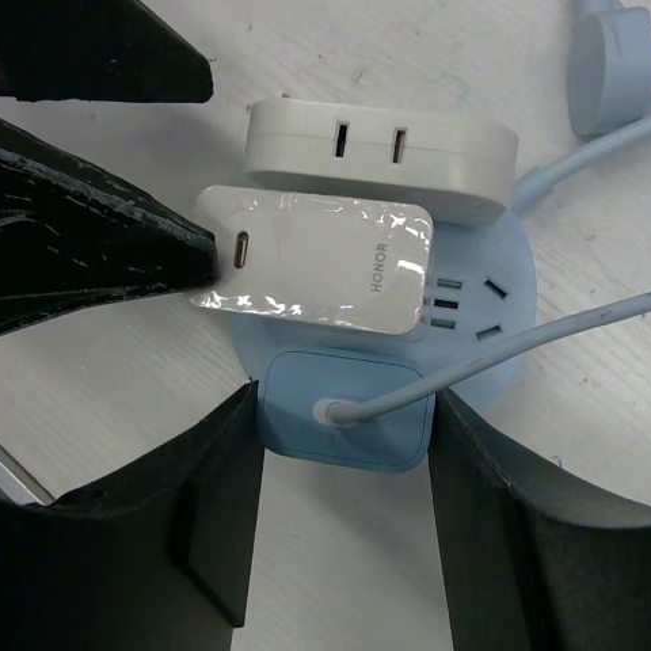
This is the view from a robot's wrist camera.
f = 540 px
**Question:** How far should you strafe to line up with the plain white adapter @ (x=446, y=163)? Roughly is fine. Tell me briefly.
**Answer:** Maybe 2 cm right.

